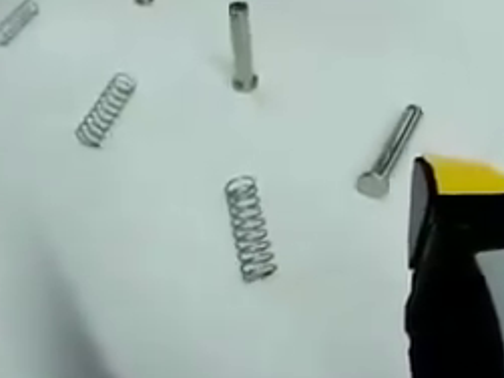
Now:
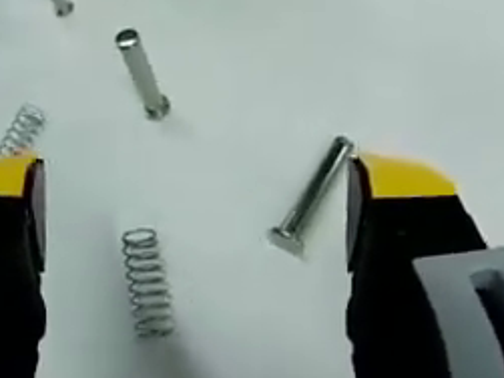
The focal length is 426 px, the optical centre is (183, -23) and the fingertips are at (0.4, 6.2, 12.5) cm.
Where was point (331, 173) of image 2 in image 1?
[407, 130]
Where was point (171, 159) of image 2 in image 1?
[260, 124]
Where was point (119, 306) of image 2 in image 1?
[225, 251]
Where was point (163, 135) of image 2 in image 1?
[252, 104]
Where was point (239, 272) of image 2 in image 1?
[332, 215]
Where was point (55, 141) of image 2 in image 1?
[147, 107]
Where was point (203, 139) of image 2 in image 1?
[289, 108]
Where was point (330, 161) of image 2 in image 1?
[404, 122]
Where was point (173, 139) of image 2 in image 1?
[261, 108]
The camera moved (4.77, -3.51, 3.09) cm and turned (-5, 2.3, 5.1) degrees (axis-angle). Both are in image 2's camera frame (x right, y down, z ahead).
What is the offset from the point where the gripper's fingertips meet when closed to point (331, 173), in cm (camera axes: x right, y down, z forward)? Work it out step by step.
In image 1: (407, 130)
Lens distortion: noticeable, but triangulation still works here
With the camera's turn undone = (407, 130) rotated by (5, -2.3, -5.1) degrees = (391, 68)
Parallax in y = 68 - 173 = -105 px
Pixels from centre = 68 - (-23) = 91 px
Depth = (focal length * move down - pixels from centre * move ahead) / parallax = (426 * (-3.51) - 91 * 3.09) / (-105) = (-1495.26 - 281.19) / (-105) = -1776.45 / (-105) = 16.9 cm
Right of the camera: about 6.7 cm
Down from the camera: about 8.8 cm
From the fingertips = (right, down, depth) - fingertips = (6.7, 8.8, 16.9) - (0.4, 6.2, 12.5) = (6.3, 2.6, 4.4) cm
Between the fingers? no
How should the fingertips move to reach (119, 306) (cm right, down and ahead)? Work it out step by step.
In image 1: (225, 251)
Lens distortion: too large to triangulate
Depth: about 14.1 cm
Right of the camera: about -2.8 cm
Down from the camera: about 14.1 cm
From the fingertips = (right, down, depth) - fingertips = (-2.8, 14.1, 14.1) - (0.4, 6.2, 12.5) = (-3.2, 7.9, 1.6) cm
Between the fingers? no
